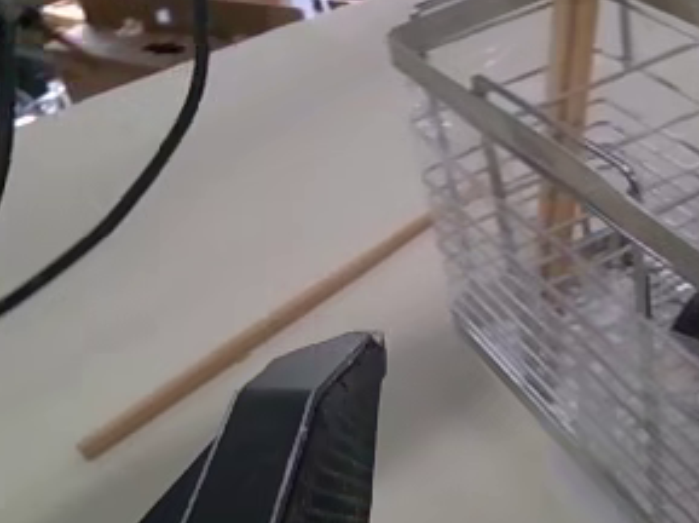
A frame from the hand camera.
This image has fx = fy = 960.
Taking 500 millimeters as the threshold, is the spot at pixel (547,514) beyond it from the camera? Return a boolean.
False
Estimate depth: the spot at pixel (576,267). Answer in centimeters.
About 27.1 centimeters from the camera.
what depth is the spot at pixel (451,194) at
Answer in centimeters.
About 34.1 centimeters from the camera.
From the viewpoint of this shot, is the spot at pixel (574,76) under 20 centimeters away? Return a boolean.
False
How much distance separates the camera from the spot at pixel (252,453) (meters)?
It's about 0.072 meters away.
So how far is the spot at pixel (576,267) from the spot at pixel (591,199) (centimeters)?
roughly 4.1 centimeters
